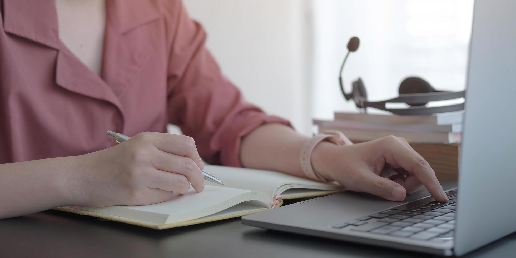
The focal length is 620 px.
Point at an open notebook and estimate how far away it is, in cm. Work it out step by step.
Position in the image: (215, 199)
Edges: (56, 208), (337, 185)
Size in the image = sqrt((337 - 56)**2 + (208 - 185)**2) = 282 px
Physical size ~ 25.3 cm
Depth = focal length * physical size / size in the image = 620 * 25.3 / 282 = 55.6 cm
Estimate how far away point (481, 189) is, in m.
0.430
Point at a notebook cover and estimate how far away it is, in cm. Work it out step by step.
Position in the image: (192, 221)
Edges: (55, 208), (342, 190)
Size in the image = sqrt((342 - 55)**2 + (208 - 190)**2) = 288 px
Physical size ~ 23.8 cm
Depth = focal length * physical size / size in the image = 620 * 23.8 / 288 = 51.2 cm
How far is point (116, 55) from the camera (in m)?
0.846
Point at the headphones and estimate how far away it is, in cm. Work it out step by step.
Position in the image: (405, 91)
Edges: (338, 78), (463, 109)
Size in the image = sqrt((463 - 338)**2 + (109 - 78)**2) = 129 px
Physical size ~ 18.0 cm
Depth = focal length * physical size / size in the image = 620 * 18.0 / 129 = 86.5 cm
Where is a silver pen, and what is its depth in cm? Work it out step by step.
Position in the image: (126, 138)
Edges: (108, 131), (224, 184)
Size in the image = sqrt((224 - 108)**2 + (184 - 131)**2) = 128 px
Physical size ~ 12.9 cm
Depth = focal length * physical size / size in the image = 620 * 12.9 / 128 = 62.5 cm
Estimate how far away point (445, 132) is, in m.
0.768
